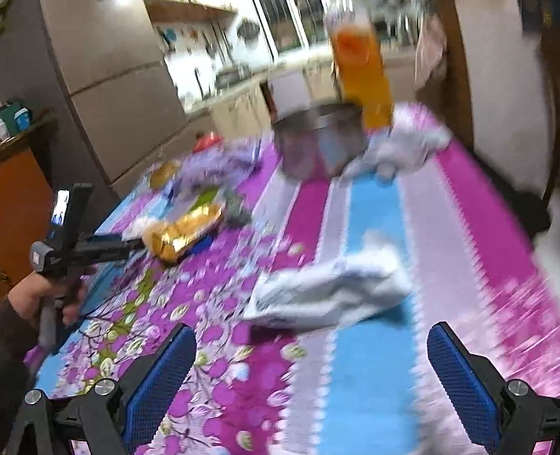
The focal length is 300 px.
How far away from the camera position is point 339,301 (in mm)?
204

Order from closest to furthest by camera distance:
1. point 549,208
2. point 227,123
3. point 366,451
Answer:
1. point 366,451
2. point 549,208
3. point 227,123

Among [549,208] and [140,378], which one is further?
[549,208]

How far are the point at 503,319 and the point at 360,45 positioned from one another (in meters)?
0.453

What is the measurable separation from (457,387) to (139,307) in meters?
0.339

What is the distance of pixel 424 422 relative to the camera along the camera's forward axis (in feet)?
0.427

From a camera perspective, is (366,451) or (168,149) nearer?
(366,451)

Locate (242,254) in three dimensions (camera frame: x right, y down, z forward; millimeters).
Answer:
(-43, 31, 332)

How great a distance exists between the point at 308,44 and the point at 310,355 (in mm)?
3610

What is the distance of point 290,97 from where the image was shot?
2.850 meters

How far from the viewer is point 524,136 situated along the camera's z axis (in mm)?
1065

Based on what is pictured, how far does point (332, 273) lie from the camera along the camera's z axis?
203 millimetres

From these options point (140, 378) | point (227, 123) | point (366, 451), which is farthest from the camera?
point (227, 123)

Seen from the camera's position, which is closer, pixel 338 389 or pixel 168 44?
pixel 338 389

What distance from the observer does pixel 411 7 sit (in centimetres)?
140.8

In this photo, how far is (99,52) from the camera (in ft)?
2.543

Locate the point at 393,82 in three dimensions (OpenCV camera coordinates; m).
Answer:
(0.573, -0.775, 1.332)

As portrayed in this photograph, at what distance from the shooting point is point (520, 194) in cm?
107.6

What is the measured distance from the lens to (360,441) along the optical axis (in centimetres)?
13.5

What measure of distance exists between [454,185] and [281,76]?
287.9 cm

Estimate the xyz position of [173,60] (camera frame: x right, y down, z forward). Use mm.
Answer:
(-976, -1477, 2196)

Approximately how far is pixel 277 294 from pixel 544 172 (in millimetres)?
1753

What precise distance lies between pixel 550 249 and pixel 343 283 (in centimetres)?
132.8
